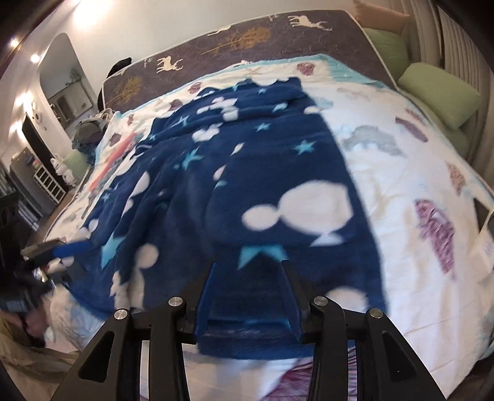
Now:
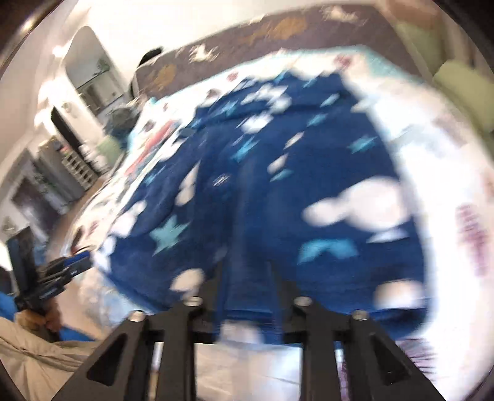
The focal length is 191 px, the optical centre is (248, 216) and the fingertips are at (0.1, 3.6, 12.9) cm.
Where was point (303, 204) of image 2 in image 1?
[243, 208]
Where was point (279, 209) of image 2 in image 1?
[219, 216]
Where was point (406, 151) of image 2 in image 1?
[357, 151]
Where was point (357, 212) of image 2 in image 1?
[299, 214]
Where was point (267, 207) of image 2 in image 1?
[208, 214]
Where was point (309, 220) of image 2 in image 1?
[248, 224]
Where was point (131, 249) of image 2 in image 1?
[84, 264]
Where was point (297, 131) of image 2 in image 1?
[245, 137]
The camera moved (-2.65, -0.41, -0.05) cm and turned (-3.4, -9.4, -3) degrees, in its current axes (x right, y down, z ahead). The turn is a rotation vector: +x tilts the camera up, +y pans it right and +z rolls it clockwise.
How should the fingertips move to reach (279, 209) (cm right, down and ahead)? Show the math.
Match in image 1: (219, 216)
Lens distortion: small
Corrected for the turn = (219, 216) rotated by (3.4, 9.4, 3) degrees = (251, 204)
Parallax in x = 251 - 279 = -28 px
Pixels from centre = 251 - 248 = 3 px
Depth = (focal length * move right - pixels from centre * move ahead) / parallax = (191 * (-2.65) - 3 * (-0.05)) / (-28) = (-506.15 - (-0.15)) / (-28) = -506 / (-28) = 18.1 cm
Right of the camera = (x - centre x) * depth / focal length = (279 - 248) * 18.1 / 191 = 2.9 cm
Down from the camera = (y - centre y) * depth / focal length = (209 - 216) * 18.1 / 191 = -0.7 cm
From the fingertips = (right, down, depth) - fingertips = (2.9, -0.7, 18.1) - (0.1, 3.6, 12.9) = (2.8, -4.3, 5.2) cm
Between the fingers? no
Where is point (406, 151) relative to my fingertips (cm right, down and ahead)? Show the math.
Match in image 1: (357, 151)
Lens distortion: too large to triangulate
Estimated depth: about 17.6 cm
Right of the camera: about 20.9 cm
Down from the camera: about -8.5 cm
From the fingertips = (right, down, depth) - fingertips = (20.9, -8.5, 17.6) - (0.1, 3.6, 12.9) = (20.8, -12.1, 4.7) cm
Between the fingers? no
